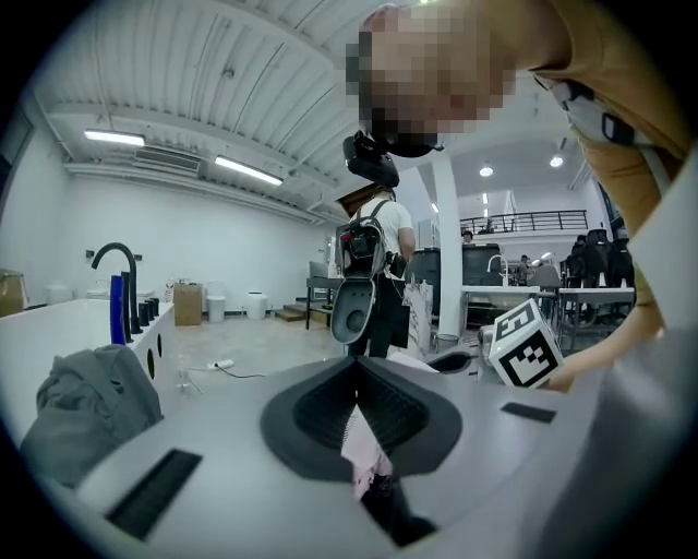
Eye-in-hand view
Operator: Of pixel column 446, row 147 and pixel column 382, row 416, which is a longer way from the camera? Answer in a sentence.
Robot: Pixel column 446, row 147 is further.
Operator: Out of pixel column 467, row 221 and pixel column 202, row 319, which one is the farther away? Answer in a sentence.
Robot: Pixel column 467, row 221 is the more distant one.
Operator: How far does pixel column 271, row 258 lie from the point of view of this shot in feet? Answer in a sentence.
Robot: It's 12.0 ft away.
Operator: Would pixel column 320, row 226 be farther from the viewpoint than pixel column 269, row 364? (yes/no)
Robot: yes
